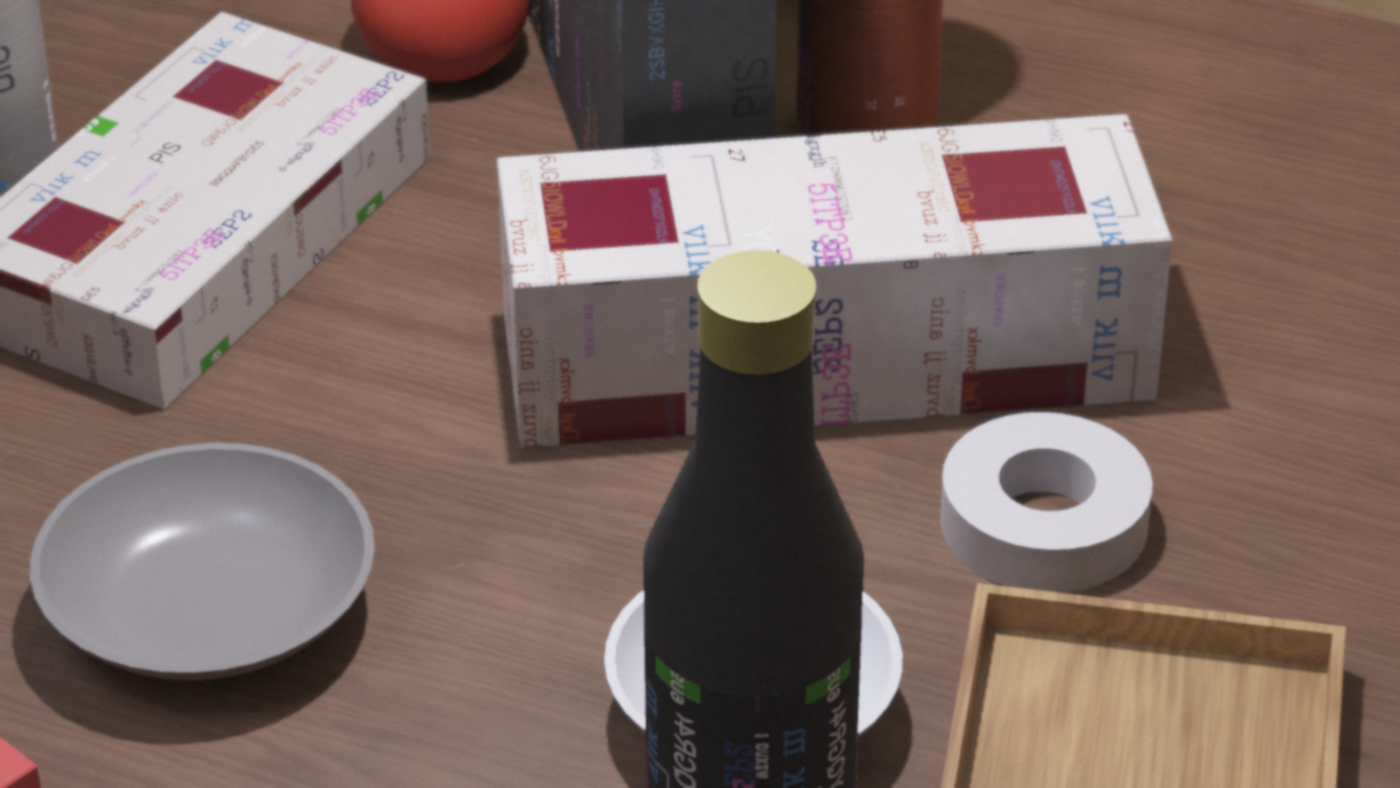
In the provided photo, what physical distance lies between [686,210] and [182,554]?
0.202 metres

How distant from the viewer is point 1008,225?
48.33 inches

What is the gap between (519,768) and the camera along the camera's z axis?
1131mm

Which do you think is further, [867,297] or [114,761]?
[867,297]

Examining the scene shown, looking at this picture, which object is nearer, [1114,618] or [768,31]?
[1114,618]

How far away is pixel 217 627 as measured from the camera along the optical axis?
1174mm

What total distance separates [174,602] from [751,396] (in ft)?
1.006

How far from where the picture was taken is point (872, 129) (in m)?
1.363

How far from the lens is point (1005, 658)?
1.164m

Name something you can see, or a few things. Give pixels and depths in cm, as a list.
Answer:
- bottle (753,559): 96.9 cm
- box (199,204): 129.3 cm

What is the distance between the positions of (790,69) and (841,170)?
177 mm

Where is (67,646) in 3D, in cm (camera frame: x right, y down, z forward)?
(-20.1, 8.0, 117.3)

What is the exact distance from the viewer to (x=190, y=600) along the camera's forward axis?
118.3 cm

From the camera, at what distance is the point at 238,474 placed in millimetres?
1212

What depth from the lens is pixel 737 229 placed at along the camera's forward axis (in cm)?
122.6

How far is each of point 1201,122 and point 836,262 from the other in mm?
240

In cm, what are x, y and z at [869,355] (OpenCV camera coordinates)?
(5.7, -1.3, 123.9)

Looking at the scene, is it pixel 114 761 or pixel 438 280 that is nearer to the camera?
pixel 114 761
